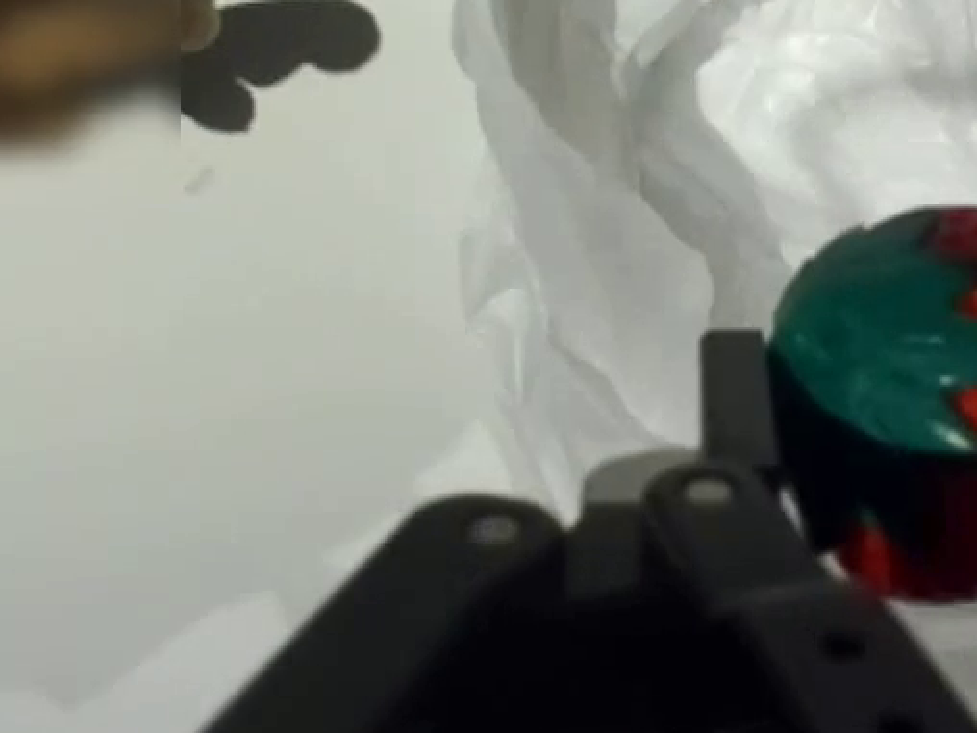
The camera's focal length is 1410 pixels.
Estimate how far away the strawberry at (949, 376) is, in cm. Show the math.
Physical span ≈ 4.5 cm
Endpoints: (937, 206), (965, 601)
Apparent span = √((965 - 937)² + (601 - 206)²) = 396 px
Depth = focal length × physical span / apparent span = 1410 × 4.5 / 396 = 16.0 cm
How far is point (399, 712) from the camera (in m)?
0.096
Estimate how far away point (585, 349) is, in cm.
28.1
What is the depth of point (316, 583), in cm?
39.7
